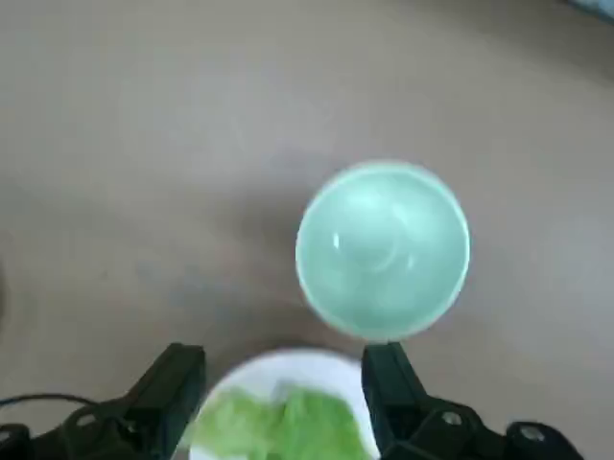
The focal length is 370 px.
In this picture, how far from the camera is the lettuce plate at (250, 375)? Roughly 12.1 inches.
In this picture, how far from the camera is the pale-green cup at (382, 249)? Roughly 11.8 inches.
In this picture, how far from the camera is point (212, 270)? Roughly 12.0 inches.
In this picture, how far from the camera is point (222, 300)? Roughly 12.1 inches.
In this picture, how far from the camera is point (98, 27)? Roughly 10.9 inches.
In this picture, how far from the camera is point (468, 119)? Roughly 11.6 inches.
